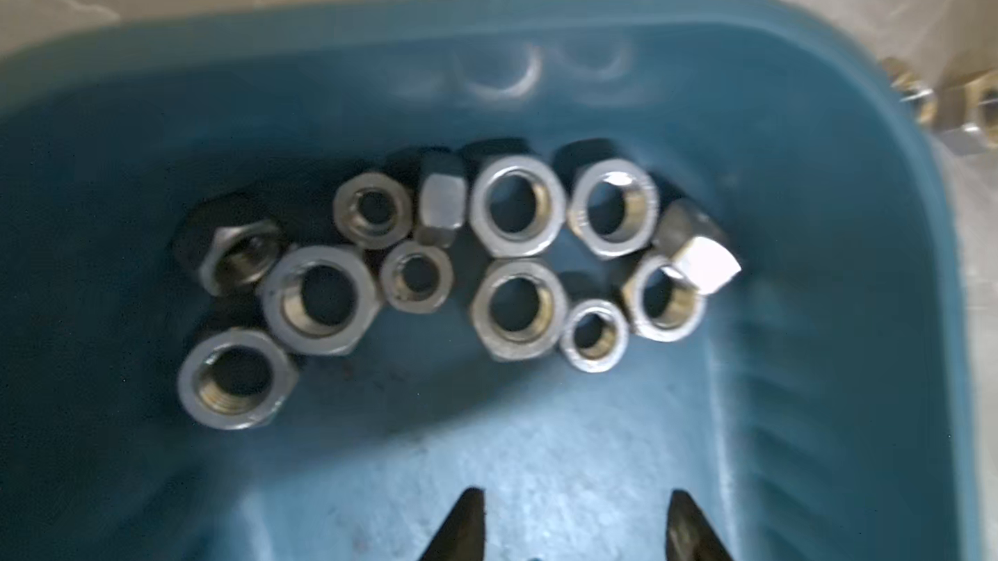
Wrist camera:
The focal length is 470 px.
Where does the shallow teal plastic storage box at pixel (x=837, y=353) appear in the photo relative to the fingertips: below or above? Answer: above
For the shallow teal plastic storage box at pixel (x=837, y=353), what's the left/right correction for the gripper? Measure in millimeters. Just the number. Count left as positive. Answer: -63
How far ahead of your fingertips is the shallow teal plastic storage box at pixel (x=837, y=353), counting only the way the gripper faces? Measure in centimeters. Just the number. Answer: 2.5
